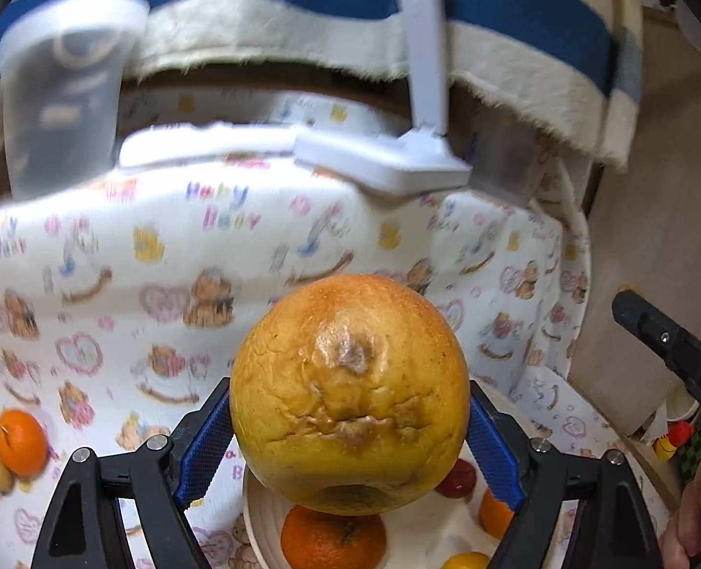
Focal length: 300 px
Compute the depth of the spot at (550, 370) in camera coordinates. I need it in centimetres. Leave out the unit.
29.3

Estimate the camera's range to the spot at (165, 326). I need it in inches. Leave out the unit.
5.6

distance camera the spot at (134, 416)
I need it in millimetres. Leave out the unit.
142

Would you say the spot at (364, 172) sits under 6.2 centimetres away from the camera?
no

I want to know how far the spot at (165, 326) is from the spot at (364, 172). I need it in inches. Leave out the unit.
5.4

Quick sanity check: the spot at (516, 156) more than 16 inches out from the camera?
no

